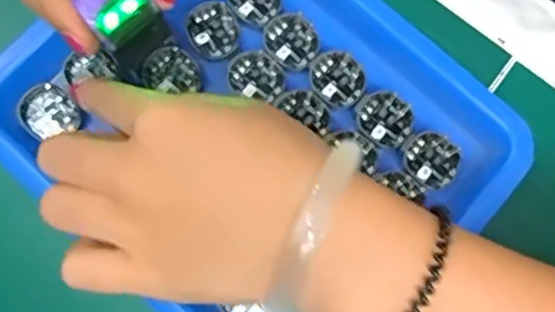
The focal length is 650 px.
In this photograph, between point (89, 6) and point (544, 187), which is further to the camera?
point (544, 187)

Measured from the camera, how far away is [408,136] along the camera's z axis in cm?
31.3

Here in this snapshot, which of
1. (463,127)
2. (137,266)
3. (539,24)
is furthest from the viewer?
(539,24)

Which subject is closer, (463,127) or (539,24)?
(463,127)

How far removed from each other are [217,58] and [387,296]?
164 mm

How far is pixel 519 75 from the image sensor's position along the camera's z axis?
0.33 m

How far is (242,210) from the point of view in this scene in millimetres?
214

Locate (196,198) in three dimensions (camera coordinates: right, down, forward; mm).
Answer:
(-27, 14, 221)

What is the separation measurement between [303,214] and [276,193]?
0.01 metres

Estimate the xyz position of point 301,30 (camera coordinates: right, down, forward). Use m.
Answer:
(0.012, -0.063, 0.321)

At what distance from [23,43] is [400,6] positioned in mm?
195

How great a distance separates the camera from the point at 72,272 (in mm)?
237

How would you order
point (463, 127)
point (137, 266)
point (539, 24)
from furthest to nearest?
point (539, 24) → point (463, 127) → point (137, 266)

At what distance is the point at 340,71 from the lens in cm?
31.8

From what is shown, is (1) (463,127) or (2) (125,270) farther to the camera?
(1) (463,127)

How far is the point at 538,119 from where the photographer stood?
1.087 ft

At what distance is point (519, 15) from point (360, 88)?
10.9 centimetres

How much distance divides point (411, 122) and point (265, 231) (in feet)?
0.43

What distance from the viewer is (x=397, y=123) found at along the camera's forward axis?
1.033ft

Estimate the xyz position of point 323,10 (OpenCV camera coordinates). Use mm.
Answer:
(23, -74, 320)

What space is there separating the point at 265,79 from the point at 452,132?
0.309ft

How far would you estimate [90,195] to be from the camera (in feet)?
0.77

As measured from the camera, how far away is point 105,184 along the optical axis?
23.3cm
